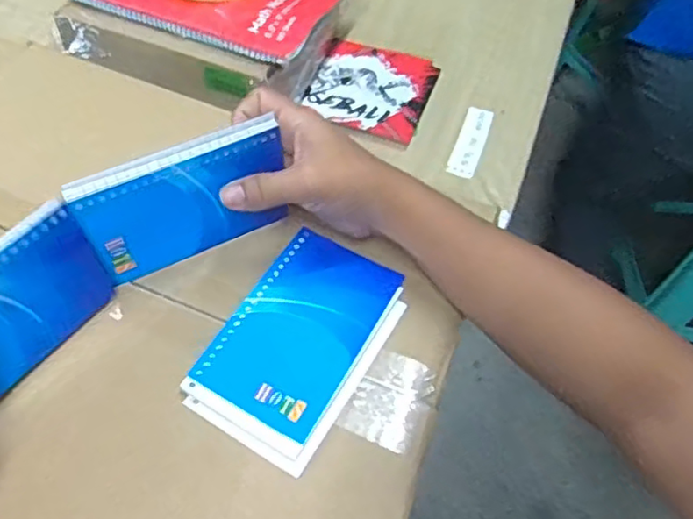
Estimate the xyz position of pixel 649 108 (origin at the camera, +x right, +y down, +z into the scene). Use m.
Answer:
(0.495, -0.247, 1.029)

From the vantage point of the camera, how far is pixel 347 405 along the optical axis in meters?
0.380

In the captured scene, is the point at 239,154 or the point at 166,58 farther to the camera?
the point at 166,58

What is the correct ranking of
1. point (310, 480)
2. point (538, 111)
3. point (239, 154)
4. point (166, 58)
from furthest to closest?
point (538, 111) > point (166, 58) > point (239, 154) > point (310, 480)

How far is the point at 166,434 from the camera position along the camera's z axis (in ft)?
1.193

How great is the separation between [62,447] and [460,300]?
0.250 meters

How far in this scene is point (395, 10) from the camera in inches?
34.75

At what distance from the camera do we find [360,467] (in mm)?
358

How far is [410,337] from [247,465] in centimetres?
12.8

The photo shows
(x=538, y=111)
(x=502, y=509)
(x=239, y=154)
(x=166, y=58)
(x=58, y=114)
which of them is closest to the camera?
(x=239, y=154)

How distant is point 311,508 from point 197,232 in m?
0.187

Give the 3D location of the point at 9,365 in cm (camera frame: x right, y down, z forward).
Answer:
(-19.1, 6.0, 35.7)

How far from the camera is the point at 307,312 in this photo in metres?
0.402

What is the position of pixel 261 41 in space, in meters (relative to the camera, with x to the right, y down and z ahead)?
(-0.090, -0.232, 0.672)

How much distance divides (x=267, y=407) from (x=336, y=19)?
0.588 m

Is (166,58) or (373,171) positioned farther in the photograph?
(166,58)

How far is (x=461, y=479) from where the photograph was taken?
51.64 inches

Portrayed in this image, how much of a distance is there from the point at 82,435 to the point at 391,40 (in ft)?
2.218

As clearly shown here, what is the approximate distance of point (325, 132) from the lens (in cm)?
39.1

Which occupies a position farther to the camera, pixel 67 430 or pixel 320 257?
pixel 320 257

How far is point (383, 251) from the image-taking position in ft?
1.395

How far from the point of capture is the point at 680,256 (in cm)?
151.1
